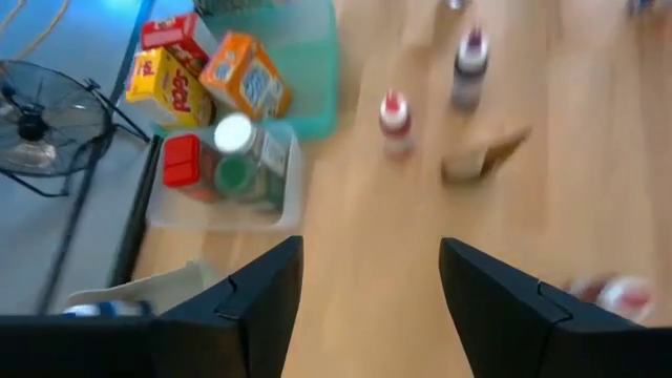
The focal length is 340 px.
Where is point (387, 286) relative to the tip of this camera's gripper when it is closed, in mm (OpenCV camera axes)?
(46, 89, 281)

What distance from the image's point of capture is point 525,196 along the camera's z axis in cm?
38.1

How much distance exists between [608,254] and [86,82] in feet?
5.91

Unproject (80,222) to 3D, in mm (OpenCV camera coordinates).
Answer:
(-1252, 143, 1627)

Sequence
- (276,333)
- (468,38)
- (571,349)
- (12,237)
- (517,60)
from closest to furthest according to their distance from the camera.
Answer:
(571,349)
(276,333)
(468,38)
(517,60)
(12,237)

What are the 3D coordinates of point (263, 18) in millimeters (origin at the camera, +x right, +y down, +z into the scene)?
(-116, -265, 514)

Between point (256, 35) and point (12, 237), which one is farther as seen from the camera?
point (12, 237)

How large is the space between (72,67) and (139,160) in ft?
2.99

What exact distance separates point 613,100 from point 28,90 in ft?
6.12

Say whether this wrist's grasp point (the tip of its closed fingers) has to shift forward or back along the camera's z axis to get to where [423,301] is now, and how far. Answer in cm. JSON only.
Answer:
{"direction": "forward", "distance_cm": 26.6}

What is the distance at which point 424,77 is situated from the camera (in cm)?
45.5

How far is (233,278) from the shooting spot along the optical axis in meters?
0.07

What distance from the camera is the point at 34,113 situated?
4.493 ft

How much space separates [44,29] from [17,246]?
4.701 ft

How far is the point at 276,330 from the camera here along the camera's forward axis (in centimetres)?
7.8

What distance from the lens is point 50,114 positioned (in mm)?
1412

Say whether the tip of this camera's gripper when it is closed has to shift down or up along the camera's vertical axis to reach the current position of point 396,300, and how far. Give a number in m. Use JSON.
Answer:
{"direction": "down", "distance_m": 0.103}

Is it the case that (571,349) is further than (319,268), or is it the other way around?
(319,268)

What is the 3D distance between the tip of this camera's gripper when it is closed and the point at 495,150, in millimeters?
246

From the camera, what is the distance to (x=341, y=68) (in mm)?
493

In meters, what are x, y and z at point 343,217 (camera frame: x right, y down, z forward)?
(0.006, 0.032, 0.427)

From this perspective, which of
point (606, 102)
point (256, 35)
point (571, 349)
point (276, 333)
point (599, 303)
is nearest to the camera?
point (571, 349)

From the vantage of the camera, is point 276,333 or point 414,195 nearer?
point 276,333

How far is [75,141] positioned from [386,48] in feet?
5.38

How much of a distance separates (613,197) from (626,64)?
0.17 meters

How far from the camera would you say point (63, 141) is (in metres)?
1.50

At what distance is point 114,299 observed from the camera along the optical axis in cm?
42.3
